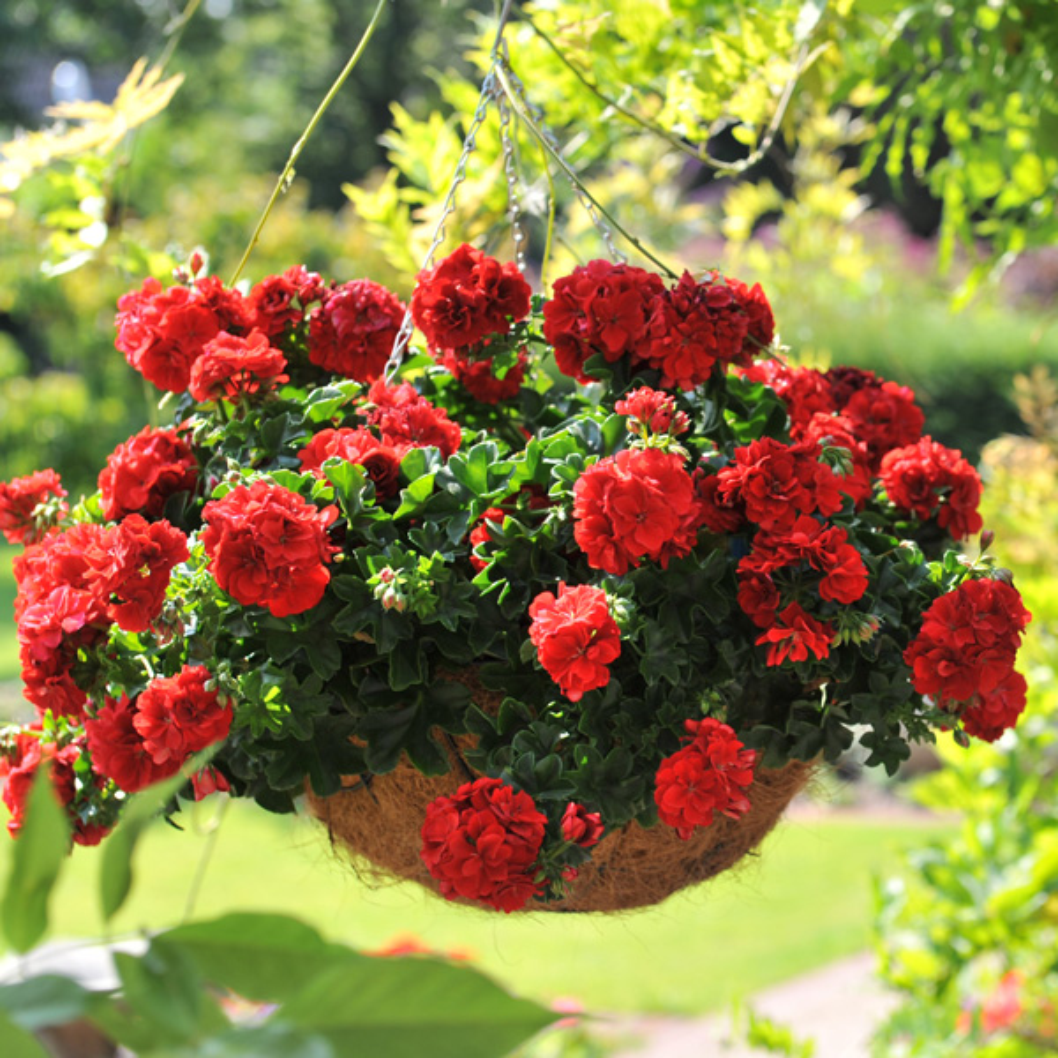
[request] Tell me the distance from the viewpoint to the hanging basket. Round it.
[reply] approximately 116 cm
[request] How far is pixel (711, 552) from me, looking through this camera? Round it.
[reply] approximately 109 cm
[request] Pixel (711, 552) from the hanging basket at (609, 868), distance? Round it.
[reply] approximately 22 cm
